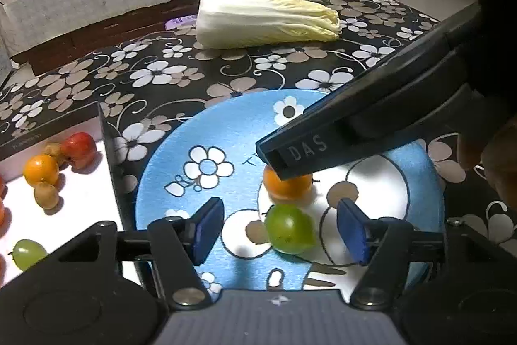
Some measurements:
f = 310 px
Would the orange fruit at (41,168) mostly fit inside a crop of the image's left half?
A. no
B. yes
B.

In 'from the camera, the green tomato at (289,228) is on the ___ of the orange fruit at (41,168)', which option is correct, right or left?
A. right
B. left
A.

If you extend the line from the small red fruit at (80,147) through the green tomato at (289,228) beyond the green tomato at (289,228), does it keep heading left or right horizontally?
A. left
B. right
B.

Going from the top of the image toward the bottom, which do you get to later: the small red fruit at (80,147) or the green tomato at (289,228)?
A. the small red fruit
B. the green tomato
B.

